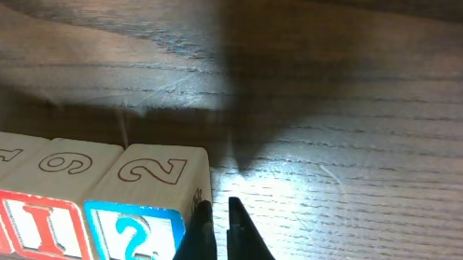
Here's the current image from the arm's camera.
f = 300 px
Input: Are my finger tips less than 23 millimetres off from the cube near (39,193)? (Y/N)
Output: N
